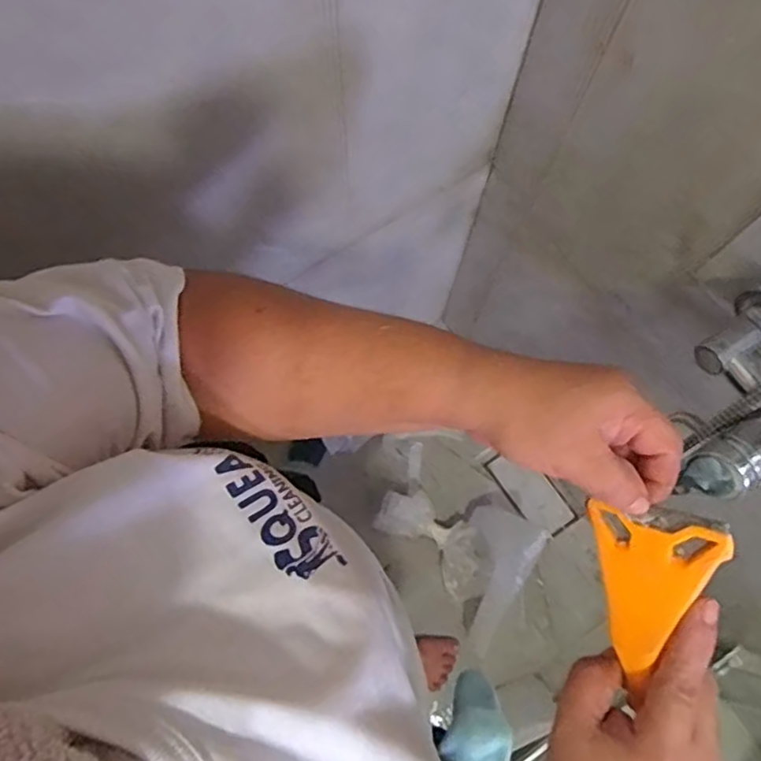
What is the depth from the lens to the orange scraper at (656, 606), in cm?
27.7
